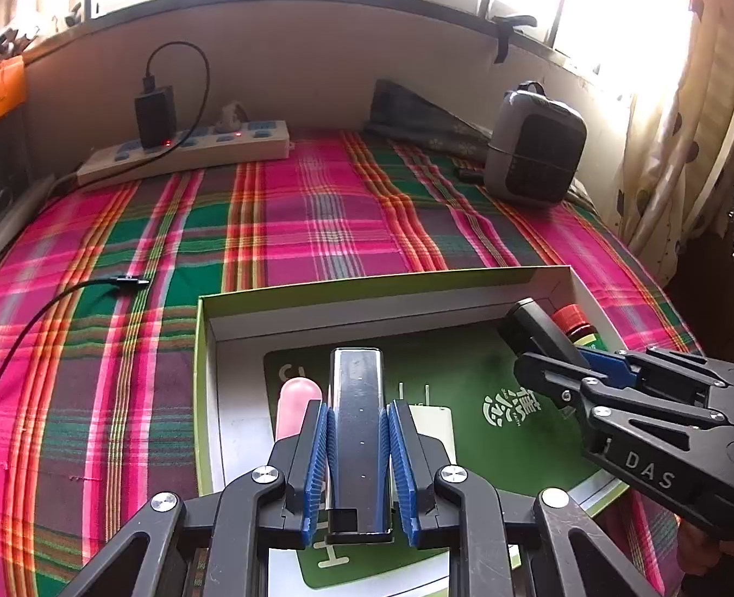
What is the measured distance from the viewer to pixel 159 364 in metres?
0.152

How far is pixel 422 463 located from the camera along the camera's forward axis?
80 millimetres

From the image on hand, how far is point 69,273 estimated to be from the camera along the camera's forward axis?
0.601ft

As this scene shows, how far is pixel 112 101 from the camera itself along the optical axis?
0.291 meters

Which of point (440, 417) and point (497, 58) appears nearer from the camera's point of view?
point (440, 417)

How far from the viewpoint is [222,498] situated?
6.3 centimetres

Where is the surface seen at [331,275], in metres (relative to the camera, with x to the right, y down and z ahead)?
(-0.023, -0.015, 0.218)

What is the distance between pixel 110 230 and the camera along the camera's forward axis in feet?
0.735

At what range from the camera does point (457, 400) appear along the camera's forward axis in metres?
0.165

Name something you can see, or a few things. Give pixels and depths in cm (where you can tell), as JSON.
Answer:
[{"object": "shallow cardboard box", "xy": [204, 368], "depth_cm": 13.0}, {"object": "cream-white plug adapter", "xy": [434, 422], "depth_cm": 13.4}, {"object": "plaid cloth", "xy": [84, 335], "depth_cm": 15.2}, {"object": "thin black cable", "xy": [30, 330]}]

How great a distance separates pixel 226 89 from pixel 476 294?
394 millimetres

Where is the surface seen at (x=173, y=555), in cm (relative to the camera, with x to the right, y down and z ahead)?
(-4.0, 5.3, 4.5)

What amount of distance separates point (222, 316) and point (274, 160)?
243mm

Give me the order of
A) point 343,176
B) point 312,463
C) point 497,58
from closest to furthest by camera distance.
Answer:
1. point 312,463
2. point 343,176
3. point 497,58

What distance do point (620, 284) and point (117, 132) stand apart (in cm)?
65.0

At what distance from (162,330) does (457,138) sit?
42.2 cm

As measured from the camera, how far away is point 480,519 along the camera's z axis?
58mm

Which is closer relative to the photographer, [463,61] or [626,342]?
[626,342]
